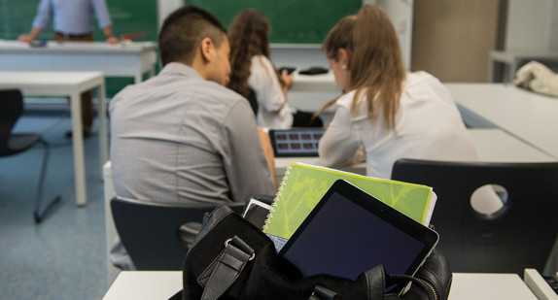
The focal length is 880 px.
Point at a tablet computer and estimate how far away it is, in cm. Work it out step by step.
Pixel: (357, 236)
Edges: (293, 236), (436, 240)
Size in pixels = √((436 - 293)² + (240 - 236)²) = 143 px
Actual size ≈ 21.0 cm
Depth = focal length · actual size / size in pixels = 880 · 21.0 / 143 = 129.2 cm
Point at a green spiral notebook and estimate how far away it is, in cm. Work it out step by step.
Pixel: (322, 179)
Edges: (275, 198), (435, 194)
Size in pixels = √((435 - 275)² + (198 - 194)²) = 160 px
Actual size ≈ 24.6 cm
Depth = focal length · actual size / size in pixels = 880 · 24.6 / 160 = 135.3 cm
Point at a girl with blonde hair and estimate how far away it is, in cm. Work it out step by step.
Pixel: (387, 103)
Edges: (332, 29), (484, 212)
Size in pixels = √((484 - 332)² + (212 - 29)²) = 238 px
Actual size ≈ 69.1 cm
Depth = focal length · actual size / size in pixels = 880 · 69.1 / 238 = 255.5 cm
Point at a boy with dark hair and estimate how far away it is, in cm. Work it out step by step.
Pixel: (186, 124)
Edges: (127, 268), (193, 8)
Size in pixels = √((193 - 127)² + (268 - 8)²) = 268 px
Actual size ≈ 73.2 cm
Depth = focal length · actual size / size in pixels = 880 · 73.2 / 268 = 240.4 cm
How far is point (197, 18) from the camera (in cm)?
276.9
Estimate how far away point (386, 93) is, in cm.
251.3
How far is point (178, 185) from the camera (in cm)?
237.9
